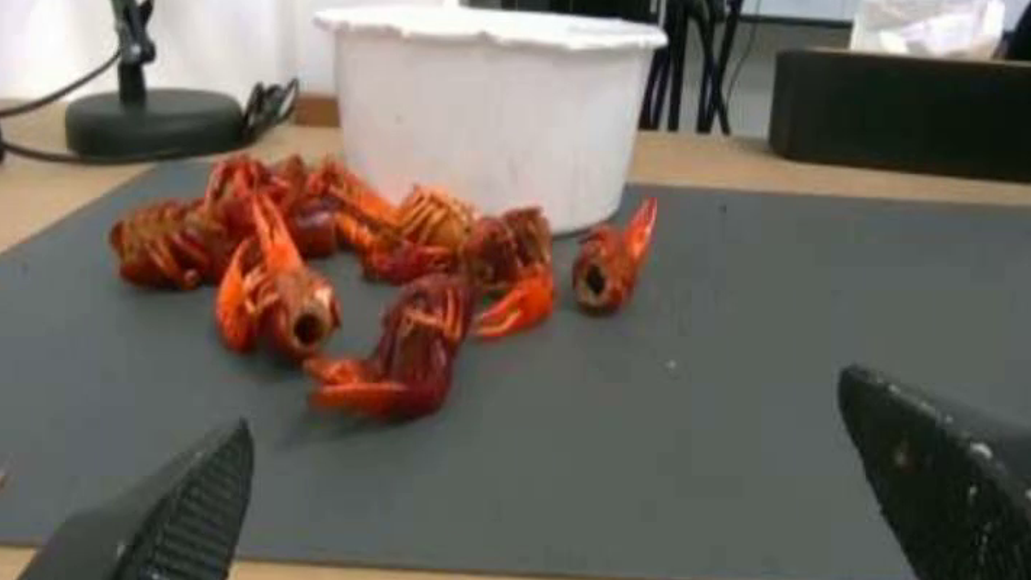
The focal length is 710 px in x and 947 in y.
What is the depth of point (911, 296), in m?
0.375
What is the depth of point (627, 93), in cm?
41.5
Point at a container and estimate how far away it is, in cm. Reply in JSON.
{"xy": [505, 110], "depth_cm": 38.4}
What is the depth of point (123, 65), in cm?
59.0
